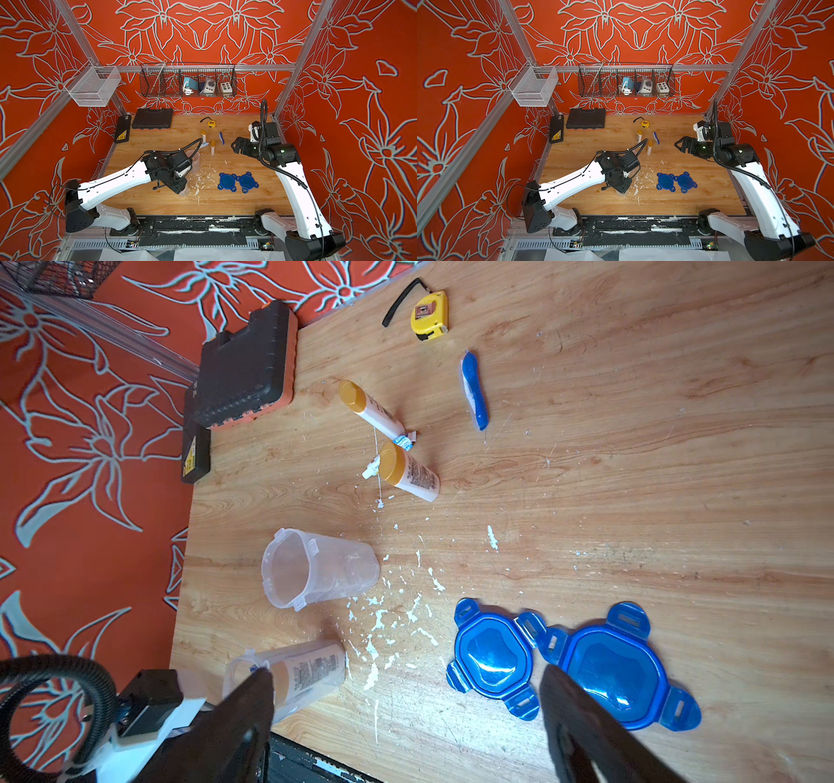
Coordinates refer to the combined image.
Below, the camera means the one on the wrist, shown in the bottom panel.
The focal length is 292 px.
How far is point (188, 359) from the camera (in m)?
0.759
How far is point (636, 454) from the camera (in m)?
0.300
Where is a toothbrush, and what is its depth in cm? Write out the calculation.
Pixel: (474, 389)
Opposite edges: (465, 354), (481, 431)
Size in pixels = √((481 - 465)² + (431 - 354)²) = 79 px
True size ≈ 10.5 cm
Depth = focal length · true size / size in pixels = 292 · 10.5 / 79 = 38.8 cm
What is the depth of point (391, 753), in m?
0.379
